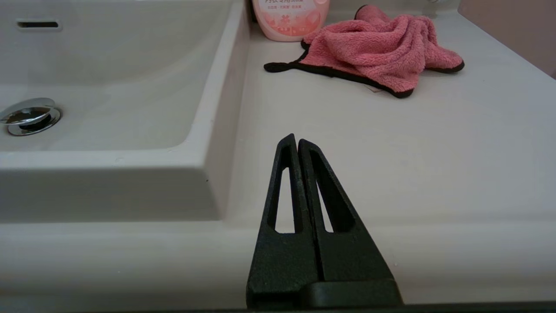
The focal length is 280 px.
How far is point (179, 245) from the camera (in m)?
0.179
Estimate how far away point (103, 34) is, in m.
0.401
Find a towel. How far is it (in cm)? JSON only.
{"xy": [373, 52], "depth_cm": 30.2}
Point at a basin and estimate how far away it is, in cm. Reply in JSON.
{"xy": [108, 87], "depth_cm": 42.7}
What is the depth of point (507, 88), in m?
0.311
